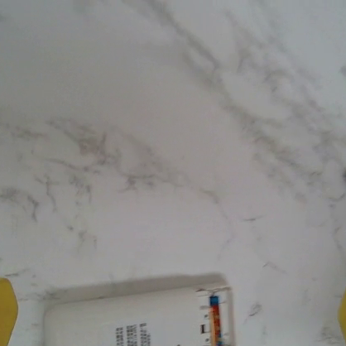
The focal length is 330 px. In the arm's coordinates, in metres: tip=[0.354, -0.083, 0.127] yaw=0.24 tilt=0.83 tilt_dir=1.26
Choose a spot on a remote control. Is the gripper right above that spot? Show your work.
Remote control: at (135, 335)
Where the gripper would land: (83, 272)
Offset right in the image ~ 0.028 m
Offset up in the image ~ -0.036 m
Image right, in the arm's axes = (cos(yaw), sin(yaw)) = (cos(0.24), sin(0.24)) = (0.971, 0.238)
Image up, in the arm's axes = (-sin(yaw), cos(yaw)) = (-0.238, 0.971)
Move = offset right * image right + offset up * image up = 0.028 * (0.971, 0.238) + (-0.036) * (-0.238, 0.971) = (0.036, -0.028) m
New position = tip + move = (0.354, -0.083) + (0.036, -0.028) = (0.390, -0.111) m
Distance to move = sqrt(0.036**2 + (-0.028)**2) = 0.046 m
Lined up (within 0.02 m)? 0.046 >= 0.02, so no
